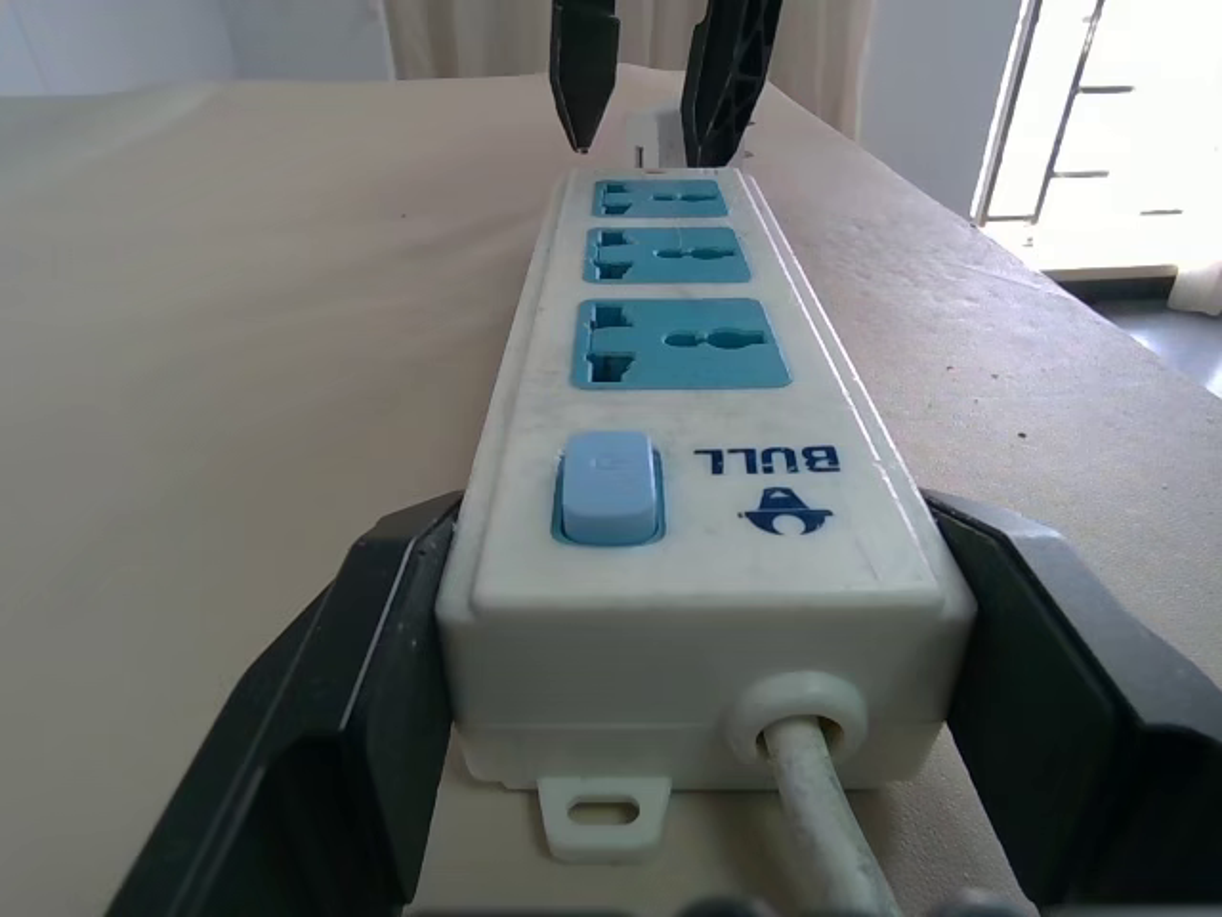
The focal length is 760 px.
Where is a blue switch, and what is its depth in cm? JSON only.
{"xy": [608, 488], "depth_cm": 8.5}
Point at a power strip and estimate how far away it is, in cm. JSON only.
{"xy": [697, 554], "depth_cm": 8.0}
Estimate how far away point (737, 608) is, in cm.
7.5
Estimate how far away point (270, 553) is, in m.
0.133
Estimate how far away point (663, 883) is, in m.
0.088
